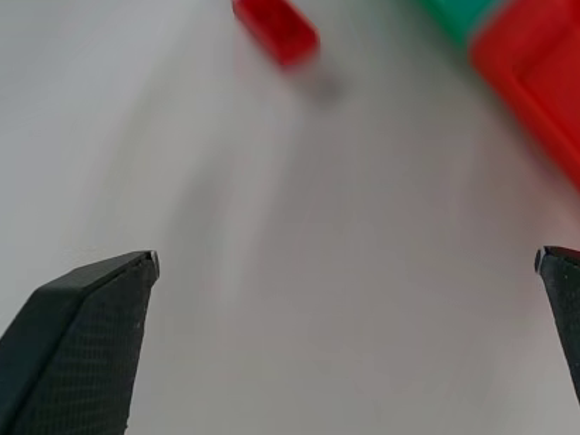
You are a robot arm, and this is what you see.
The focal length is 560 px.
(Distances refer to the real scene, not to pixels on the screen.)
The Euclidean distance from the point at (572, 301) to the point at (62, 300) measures 7.7 centimeters.
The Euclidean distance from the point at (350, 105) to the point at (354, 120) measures 0.7 centimeters.
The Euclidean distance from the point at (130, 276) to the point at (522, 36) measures 12.0 centimeters.
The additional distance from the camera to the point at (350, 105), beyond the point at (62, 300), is 12.0 centimeters.
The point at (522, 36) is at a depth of 14.7 centimeters.
